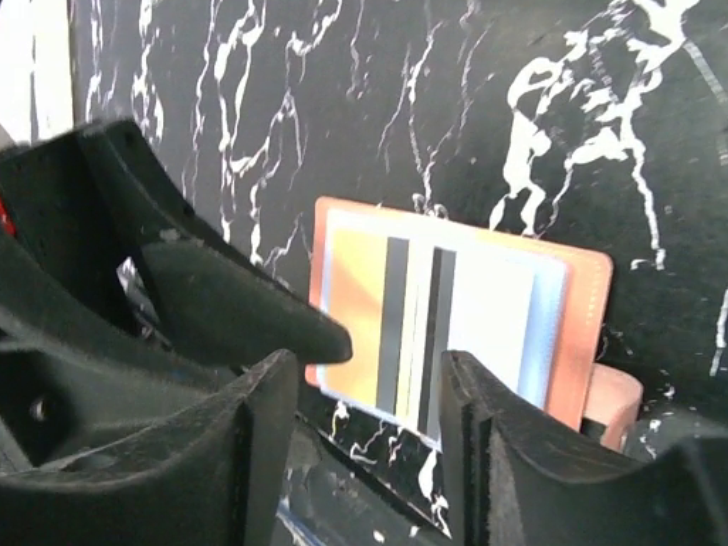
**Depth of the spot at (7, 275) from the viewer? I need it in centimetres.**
Looks like 14.4 centimetres.

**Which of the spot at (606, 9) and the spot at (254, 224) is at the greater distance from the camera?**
the spot at (254, 224)

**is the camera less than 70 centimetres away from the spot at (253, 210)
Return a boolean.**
True

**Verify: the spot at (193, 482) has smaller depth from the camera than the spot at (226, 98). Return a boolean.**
True

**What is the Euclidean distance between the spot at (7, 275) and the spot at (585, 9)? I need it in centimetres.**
roughly 19.8 centimetres

